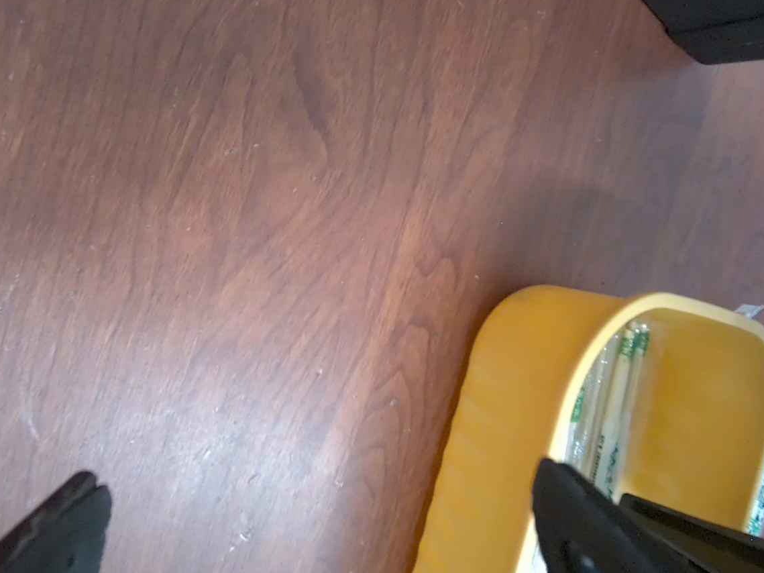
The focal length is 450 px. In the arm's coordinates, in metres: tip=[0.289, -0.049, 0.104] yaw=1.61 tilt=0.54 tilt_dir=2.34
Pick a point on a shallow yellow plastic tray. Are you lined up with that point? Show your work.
Shallow yellow plastic tray: pixel (709, 382)
Going straight down, the gripper lands at: (233, 328)
Gap right in the image: about 0.267 m
Gap up in the image: about -0.058 m
Image right, in the arm's axes = (cos(yaw), sin(yaw)) = (cos(1.61), sin(1.61)) = (-0.039, 0.999)
Image up, in the arm's axes = (-sin(yaw), cos(yaw)) = (-0.999, -0.039)
Move = gap right * image right + gap up * image up = 0.267 * (-0.039, 0.999) + (-0.058) * (-0.999, -0.039) = (0.048, 0.269) m
New position = tip + move = (0.289, -0.049) + (0.048, 0.269) = (0.337, 0.220) m
Distance to move = sqrt(0.048^2 + 0.269^2) = 0.273 m
Lined up (within 0.02 m)? 0.273 >= 0.02, so no
